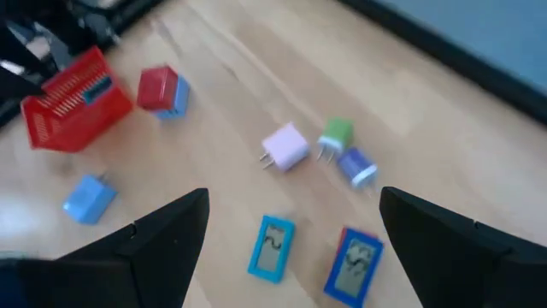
Q1. If the camera faces along -z, as in OpenGL, which would have the larger z coordinate, the red block at (158,77) or the blue clock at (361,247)?
Options: the blue clock | the red block
A1. the blue clock

Q2. Suppose the red block at (158,77) gets towed away from the blue clock. Which side of the red block at (158,77) is at the front, left or right?
Options: left | right
A2. left

Q3. Making a two-panel strip of the red block at (158,77) and the pink plug arranged as they are in the photo, which panel goes on the right, the red block at (158,77) or the pink plug?
Options: the red block | the pink plug
A3. the pink plug

Q4. In 'the blue clock is ___ the camera than the red block at (158,77)', which phrase, farther from or closer to, would make the sentence wrong?
Options: farther from | closer to
A4. farther from

Q5. Trimming the image upward from its lower edge, which of the red block at (158,77) or the pink plug is the first to be trimmed off?
Options: the red block | the pink plug
A5. the pink plug

Q6. Sorting the pink plug and the red block at (158,77) by pixel row counted from the top, largest first, which ends up first in the list: the red block at (158,77) or the pink plug?
Options: the red block | the pink plug
A6. the pink plug

